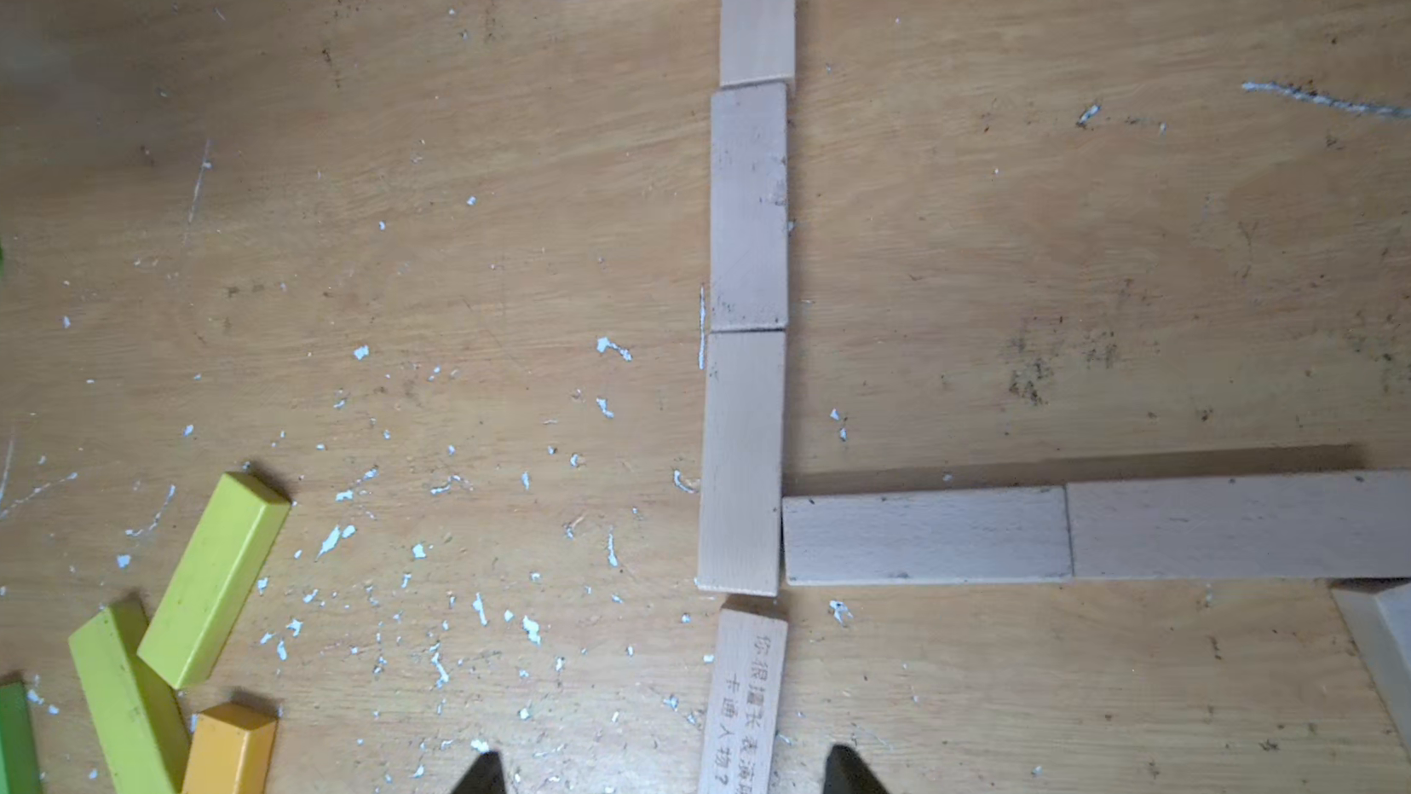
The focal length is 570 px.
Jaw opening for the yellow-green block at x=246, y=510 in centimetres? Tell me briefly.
About 3.4 cm across.

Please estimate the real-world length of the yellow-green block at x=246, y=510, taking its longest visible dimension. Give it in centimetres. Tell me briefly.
Best guess, 9.3 cm.

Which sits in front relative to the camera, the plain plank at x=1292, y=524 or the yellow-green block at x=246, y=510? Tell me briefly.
The plain plank, I think.

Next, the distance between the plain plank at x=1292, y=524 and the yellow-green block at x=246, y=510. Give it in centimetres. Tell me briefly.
Estimated: 37.7 cm.

